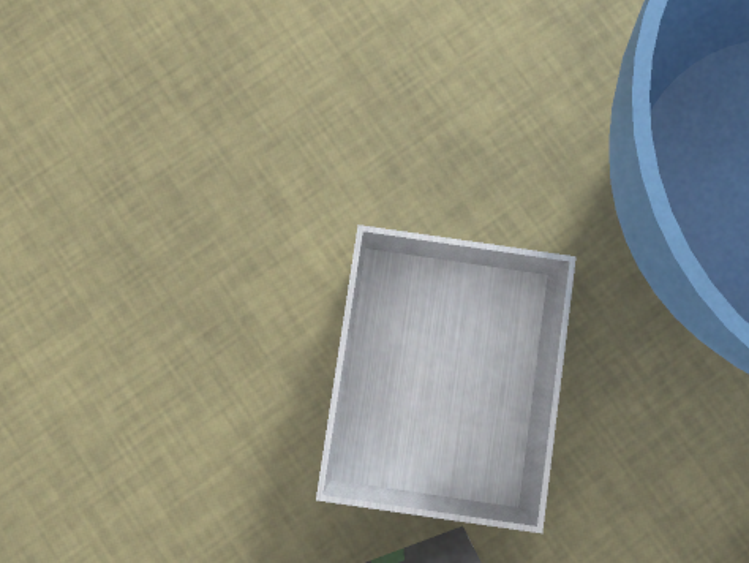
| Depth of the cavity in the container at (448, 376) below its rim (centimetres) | 4.0 |
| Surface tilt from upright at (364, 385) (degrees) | 90 |
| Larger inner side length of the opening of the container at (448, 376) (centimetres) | 8.3 |
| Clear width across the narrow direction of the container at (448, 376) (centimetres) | 6.7 |
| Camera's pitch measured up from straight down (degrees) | 6 |
